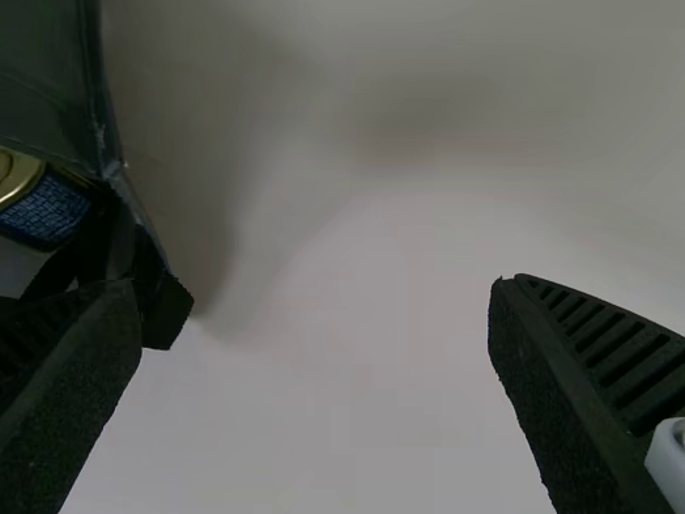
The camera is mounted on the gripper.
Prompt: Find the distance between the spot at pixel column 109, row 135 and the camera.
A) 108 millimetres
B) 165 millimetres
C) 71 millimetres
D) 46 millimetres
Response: B) 165 millimetres

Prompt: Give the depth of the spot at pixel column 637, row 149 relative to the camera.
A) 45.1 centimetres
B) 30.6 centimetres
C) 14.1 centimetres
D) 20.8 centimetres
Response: D) 20.8 centimetres

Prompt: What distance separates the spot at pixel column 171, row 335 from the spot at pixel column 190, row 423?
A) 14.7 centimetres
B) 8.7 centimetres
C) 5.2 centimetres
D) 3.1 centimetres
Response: C) 5.2 centimetres

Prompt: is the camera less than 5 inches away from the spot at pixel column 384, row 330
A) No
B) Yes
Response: A) No

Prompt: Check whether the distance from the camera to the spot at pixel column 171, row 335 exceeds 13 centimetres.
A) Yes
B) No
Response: A) Yes

